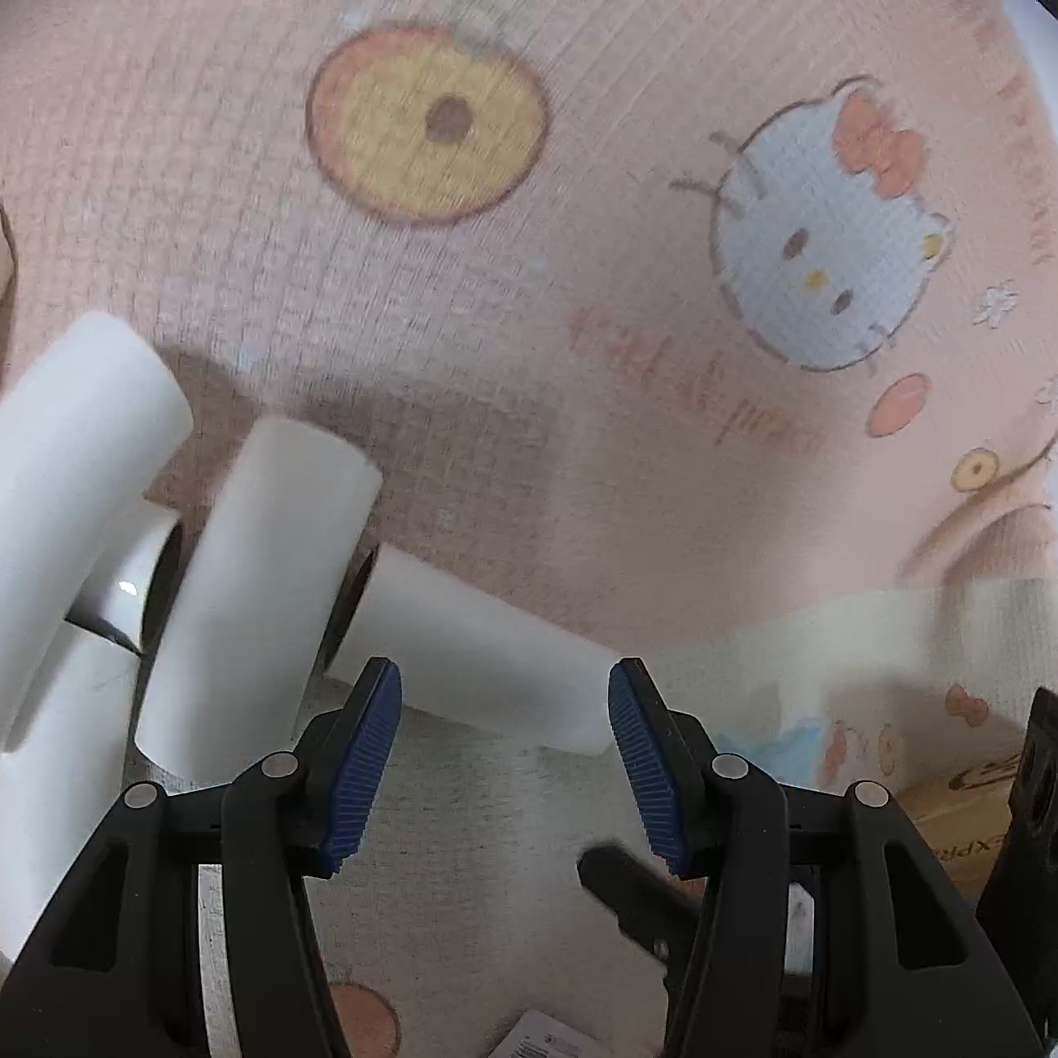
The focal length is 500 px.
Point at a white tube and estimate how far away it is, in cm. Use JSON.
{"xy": [474, 652], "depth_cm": 14.9}
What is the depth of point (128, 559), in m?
0.101
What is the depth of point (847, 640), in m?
0.376
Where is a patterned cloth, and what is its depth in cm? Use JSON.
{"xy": [605, 245], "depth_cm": 14.3}
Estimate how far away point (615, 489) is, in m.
0.221
